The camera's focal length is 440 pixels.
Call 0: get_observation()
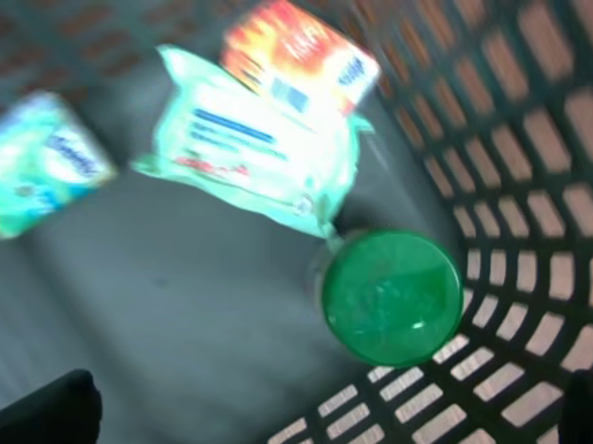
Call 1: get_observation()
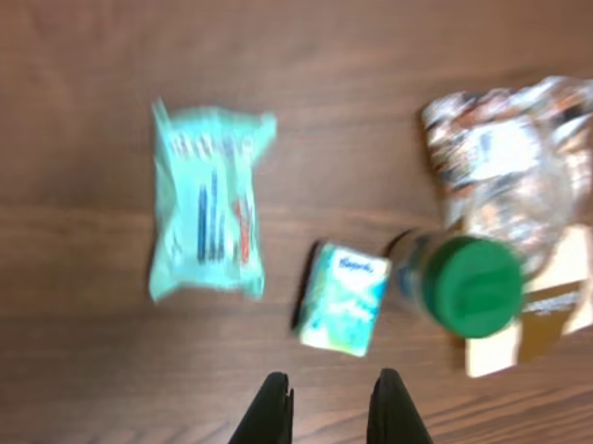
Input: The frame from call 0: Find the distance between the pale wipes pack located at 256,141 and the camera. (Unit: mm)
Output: I'd say 246 mm.
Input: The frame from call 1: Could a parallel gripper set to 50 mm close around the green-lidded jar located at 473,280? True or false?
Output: False.
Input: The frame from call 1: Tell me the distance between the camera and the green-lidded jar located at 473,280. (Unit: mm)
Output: Estimated at 279 mm.
